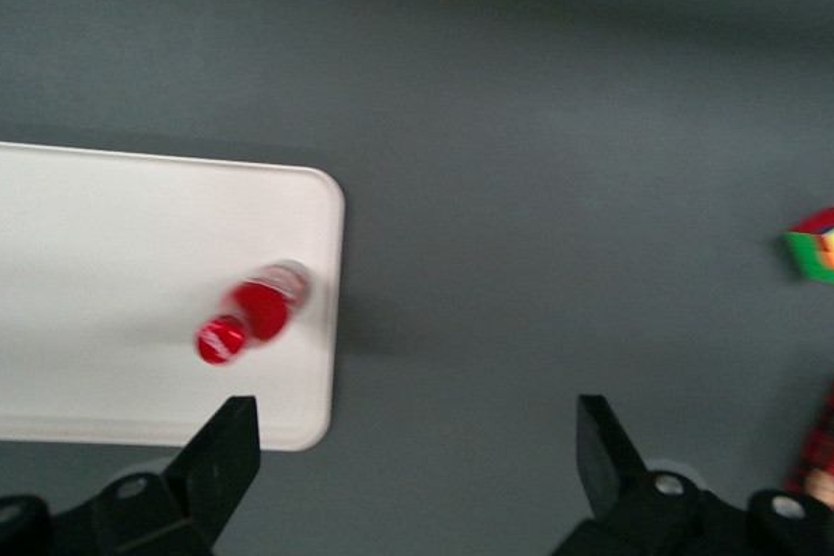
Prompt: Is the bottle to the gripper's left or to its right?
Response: left

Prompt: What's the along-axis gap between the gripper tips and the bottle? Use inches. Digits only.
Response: 8.8

